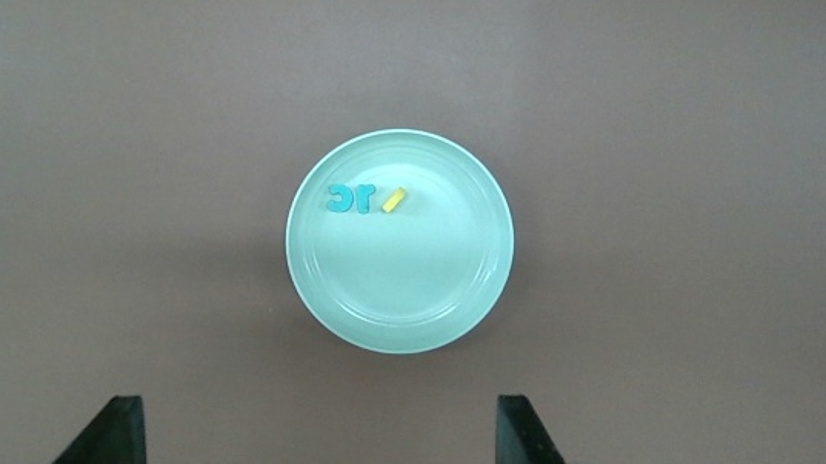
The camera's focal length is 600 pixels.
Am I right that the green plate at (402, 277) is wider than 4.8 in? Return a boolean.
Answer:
True
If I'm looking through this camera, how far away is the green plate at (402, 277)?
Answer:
0.538 m
